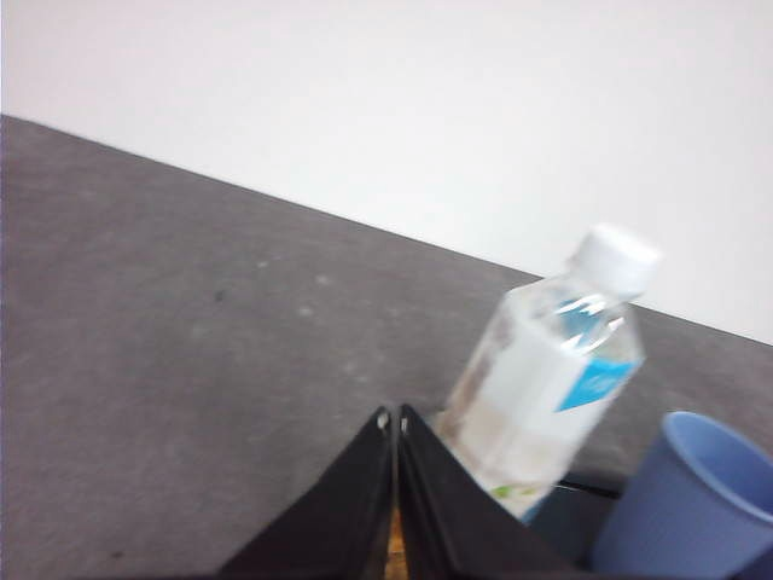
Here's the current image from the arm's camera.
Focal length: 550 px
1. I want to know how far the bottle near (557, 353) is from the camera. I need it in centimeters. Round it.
It's about 22 centimeters away.
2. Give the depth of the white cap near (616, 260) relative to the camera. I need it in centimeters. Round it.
Maybe 22 centimeters.
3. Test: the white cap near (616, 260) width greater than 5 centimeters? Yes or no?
No.
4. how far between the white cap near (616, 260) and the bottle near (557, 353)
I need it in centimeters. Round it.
It's about 4 centimeters.
